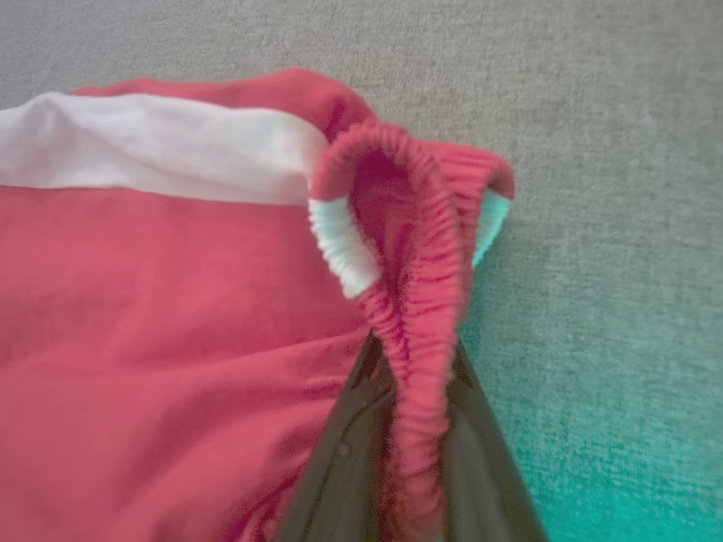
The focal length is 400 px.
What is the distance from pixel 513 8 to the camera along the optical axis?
12.2 centimetres

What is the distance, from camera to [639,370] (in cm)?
8.0

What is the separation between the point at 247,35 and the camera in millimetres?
161

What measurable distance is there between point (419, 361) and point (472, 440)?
17 millimetres

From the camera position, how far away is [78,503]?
0.321ft

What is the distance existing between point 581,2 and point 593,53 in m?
0.020

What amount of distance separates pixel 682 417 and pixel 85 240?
0.166 metres

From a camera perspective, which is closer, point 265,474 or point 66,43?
point 265,474

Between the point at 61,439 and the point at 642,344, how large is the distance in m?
0.143

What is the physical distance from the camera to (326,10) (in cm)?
15.1

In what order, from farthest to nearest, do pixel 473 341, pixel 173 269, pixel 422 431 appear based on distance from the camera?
pixel 173 269 → pixel 473 341 → pixel 422 431

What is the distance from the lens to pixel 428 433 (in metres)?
0.068

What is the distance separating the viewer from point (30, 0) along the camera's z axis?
25.7 cm

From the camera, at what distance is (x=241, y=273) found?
0.106 m

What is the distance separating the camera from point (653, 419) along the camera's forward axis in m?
0.077

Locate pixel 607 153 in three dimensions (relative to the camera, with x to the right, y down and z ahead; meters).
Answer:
(0.062, -0.030, 0.097)

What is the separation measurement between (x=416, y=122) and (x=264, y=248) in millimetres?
57

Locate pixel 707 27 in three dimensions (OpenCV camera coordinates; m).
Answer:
(0.092, -0.066, 0.098)

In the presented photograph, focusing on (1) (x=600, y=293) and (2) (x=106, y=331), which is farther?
(2) (x=106, y=331)

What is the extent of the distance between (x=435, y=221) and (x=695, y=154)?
0.232 feet

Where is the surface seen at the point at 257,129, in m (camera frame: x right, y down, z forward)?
(-0.023, -0.031, 0.094)

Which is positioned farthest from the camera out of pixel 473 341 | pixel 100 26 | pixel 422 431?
pixel 100 26

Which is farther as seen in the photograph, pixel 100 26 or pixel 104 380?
pixel 100 26
